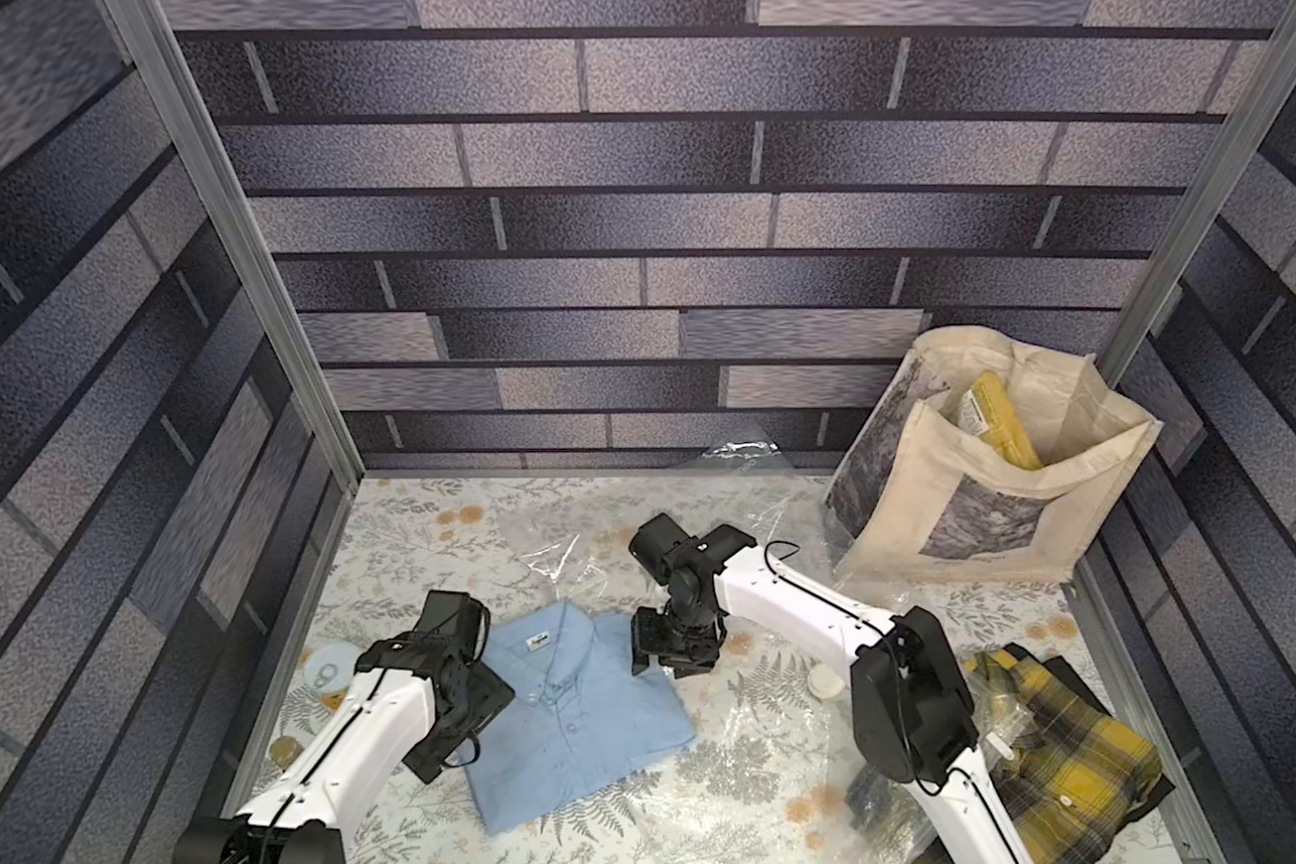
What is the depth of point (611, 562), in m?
1.119
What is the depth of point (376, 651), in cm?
64.2
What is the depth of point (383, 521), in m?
1.170
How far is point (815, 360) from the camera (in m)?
1.100
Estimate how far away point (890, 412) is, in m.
1.028
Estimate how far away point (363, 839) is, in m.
0.859
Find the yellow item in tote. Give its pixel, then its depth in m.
(984, 412), 0.991 m
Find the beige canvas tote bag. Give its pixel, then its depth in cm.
(961, 454), 89.1 cm
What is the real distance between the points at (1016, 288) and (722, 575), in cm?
65.5
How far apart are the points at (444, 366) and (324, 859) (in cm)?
82.8
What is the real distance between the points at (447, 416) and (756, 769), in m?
0.730
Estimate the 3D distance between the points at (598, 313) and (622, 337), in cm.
5.2
